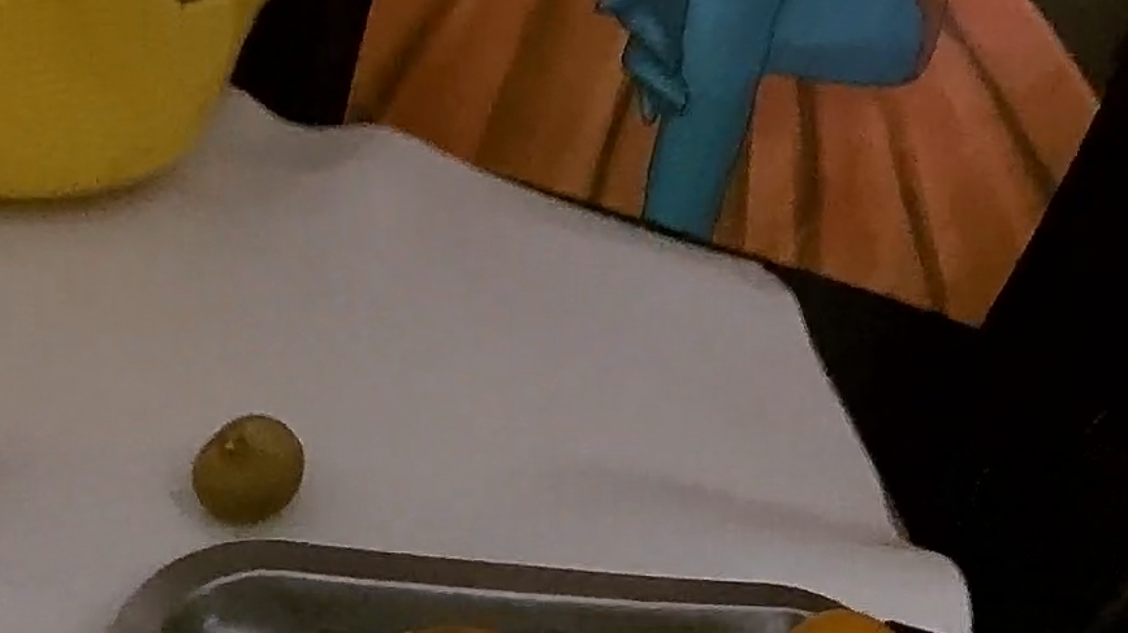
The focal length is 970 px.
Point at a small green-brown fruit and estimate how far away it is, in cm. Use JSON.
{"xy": [247, 472], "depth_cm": 23.7}
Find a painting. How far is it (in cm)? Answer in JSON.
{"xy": [759, 17], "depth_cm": 63.3}
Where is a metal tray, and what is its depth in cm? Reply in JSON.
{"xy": [472, 582], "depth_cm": 23.1}
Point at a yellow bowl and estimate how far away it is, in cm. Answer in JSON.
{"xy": [30, 95], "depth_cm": 29.1}
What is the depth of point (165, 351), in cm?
29.6
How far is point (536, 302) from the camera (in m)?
0.387
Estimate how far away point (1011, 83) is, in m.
0.644
